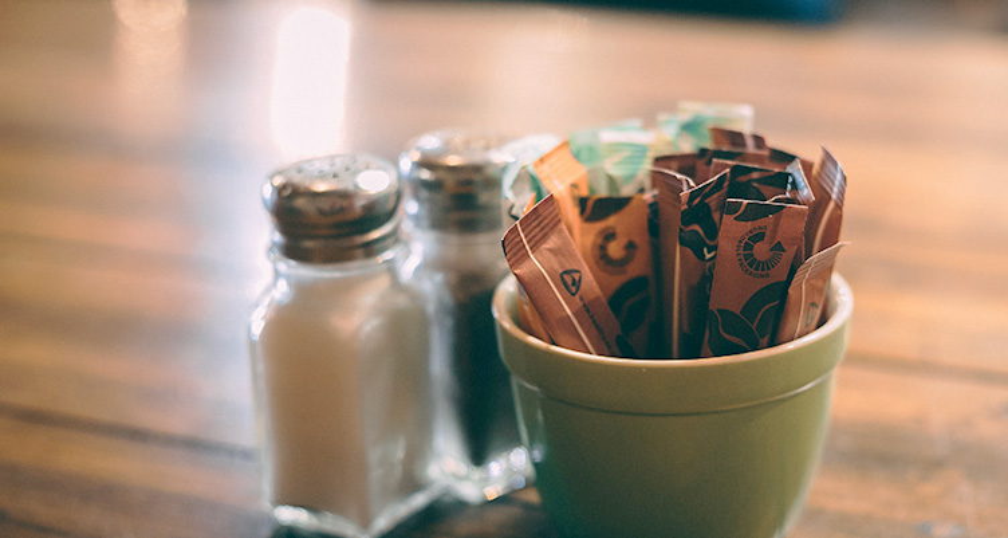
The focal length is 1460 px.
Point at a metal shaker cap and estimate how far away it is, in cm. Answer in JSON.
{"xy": [334, 208], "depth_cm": 40.8}
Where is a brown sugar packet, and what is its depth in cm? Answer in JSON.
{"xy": [697, 259], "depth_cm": 38.3}
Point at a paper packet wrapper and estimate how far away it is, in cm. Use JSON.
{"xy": [669, 255], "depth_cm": 39.6}
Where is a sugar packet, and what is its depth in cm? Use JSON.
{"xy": [560, 283], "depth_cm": 38.3}
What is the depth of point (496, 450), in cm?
45.4
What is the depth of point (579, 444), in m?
0.387
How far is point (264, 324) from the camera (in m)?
0.427
